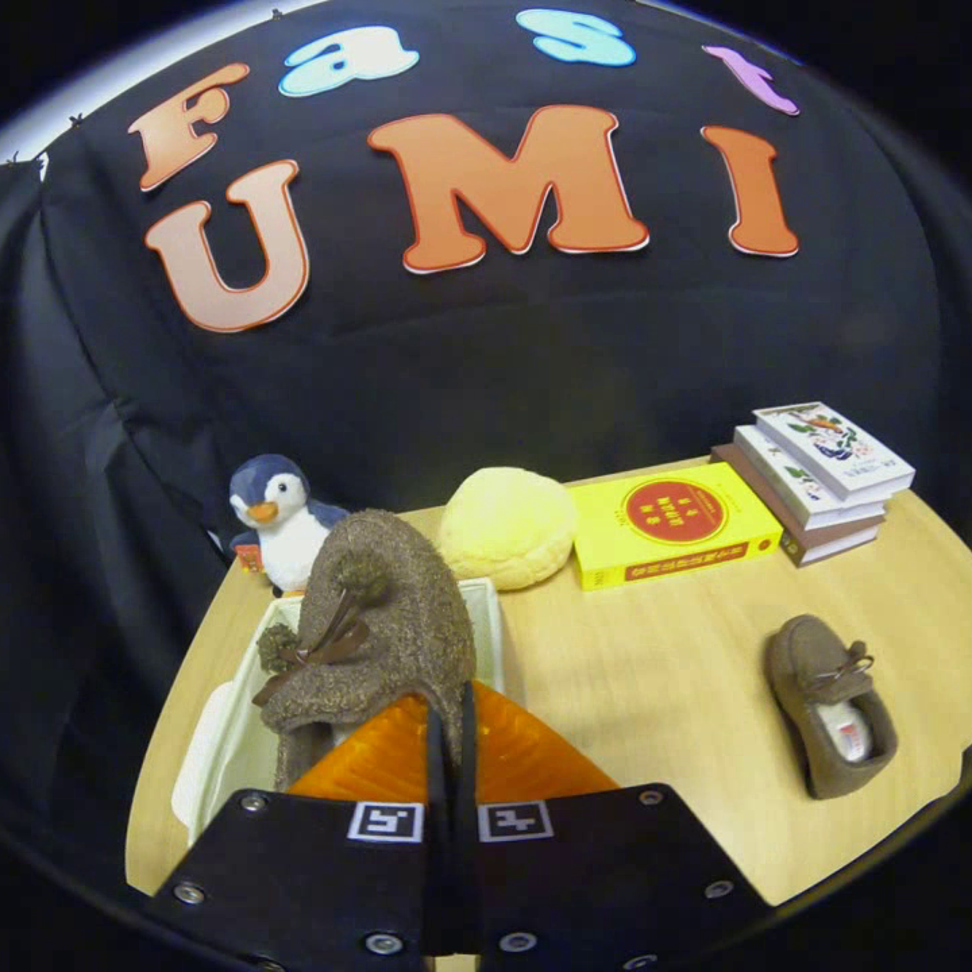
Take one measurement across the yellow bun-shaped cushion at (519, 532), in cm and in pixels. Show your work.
True size ≈ 15.5 cm
Endpoints: (442, 509), (572, 548)
Size in the image = √((572 − 442)² + (548 − 509)²) = 136 px
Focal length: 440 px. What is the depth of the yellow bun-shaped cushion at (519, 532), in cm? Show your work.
Distance from the camera = focal length × true size / size in the image = 440 × 15.5 / 136 = 50.1 cm
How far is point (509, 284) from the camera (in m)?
0.558
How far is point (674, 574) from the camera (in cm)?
47.7
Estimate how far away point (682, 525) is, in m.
0.490
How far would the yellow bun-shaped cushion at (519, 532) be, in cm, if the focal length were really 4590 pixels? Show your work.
Distance from the camera = focal length × true size / size in the image = 4590 × 15.5 / 136 = 523.1 cm
